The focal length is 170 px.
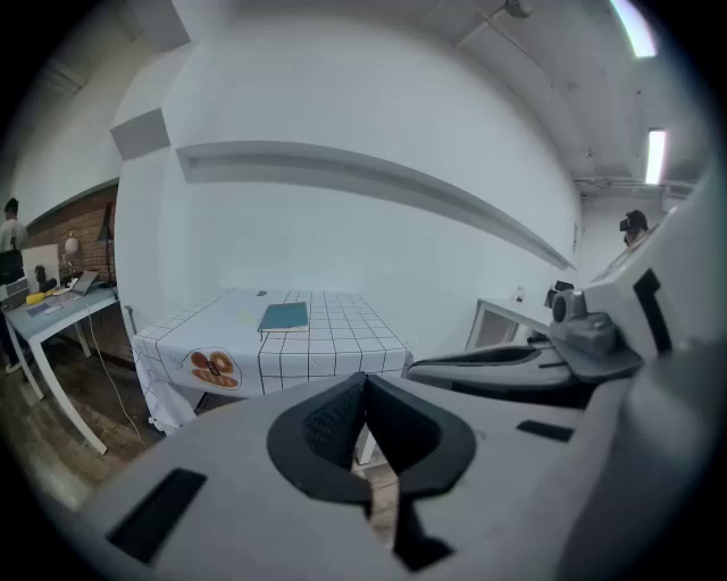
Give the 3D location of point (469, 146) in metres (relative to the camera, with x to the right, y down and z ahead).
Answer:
(0.708, -0.961, 0.837)

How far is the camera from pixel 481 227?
1196 mm

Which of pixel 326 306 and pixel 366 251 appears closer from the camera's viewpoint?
pixel 326 306

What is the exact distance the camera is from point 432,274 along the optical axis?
115.8 centimetres

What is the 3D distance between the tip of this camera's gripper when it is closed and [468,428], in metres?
0.071

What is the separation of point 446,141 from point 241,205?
1237mm

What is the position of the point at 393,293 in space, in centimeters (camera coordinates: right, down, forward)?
(19.4, 2.2, 110.5)

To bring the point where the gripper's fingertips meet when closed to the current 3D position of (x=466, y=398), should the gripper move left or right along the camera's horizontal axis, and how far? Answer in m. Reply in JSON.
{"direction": "right", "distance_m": 0.039}

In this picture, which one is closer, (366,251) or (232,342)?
(232,342)

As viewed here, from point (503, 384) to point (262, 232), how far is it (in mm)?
1006

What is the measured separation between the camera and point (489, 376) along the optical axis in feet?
0.234

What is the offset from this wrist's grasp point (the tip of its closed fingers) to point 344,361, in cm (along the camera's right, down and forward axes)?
(-5.7, 12.9, 30.7)

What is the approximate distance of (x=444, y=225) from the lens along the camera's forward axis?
3.582 feet

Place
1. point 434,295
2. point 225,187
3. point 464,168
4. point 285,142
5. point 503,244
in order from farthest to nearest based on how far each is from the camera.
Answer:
1. point 503,244
2. point 434,295
3. point 464,168
4. point 225,187
5. point 285,142

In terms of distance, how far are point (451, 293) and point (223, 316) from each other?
1.401 metres

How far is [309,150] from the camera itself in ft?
2.207

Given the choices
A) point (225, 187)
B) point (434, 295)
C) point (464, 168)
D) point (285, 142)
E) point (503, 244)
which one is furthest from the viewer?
point (503, 244)

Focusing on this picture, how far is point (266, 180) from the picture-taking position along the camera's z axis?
73.1cm

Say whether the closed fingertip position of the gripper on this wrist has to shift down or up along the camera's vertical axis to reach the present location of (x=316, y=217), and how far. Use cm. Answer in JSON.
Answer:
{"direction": "up", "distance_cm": 44.3}

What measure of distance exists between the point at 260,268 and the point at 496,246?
184.7cm

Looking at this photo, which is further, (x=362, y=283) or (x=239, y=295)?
(x=362, y=283)

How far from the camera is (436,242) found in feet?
3.624

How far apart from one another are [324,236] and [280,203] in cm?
29.4

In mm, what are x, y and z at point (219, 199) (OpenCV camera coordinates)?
(-755, -478, 679)

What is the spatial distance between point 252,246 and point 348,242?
20.40 inches

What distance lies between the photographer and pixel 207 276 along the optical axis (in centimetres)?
75.4

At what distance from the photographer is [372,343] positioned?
481 mm
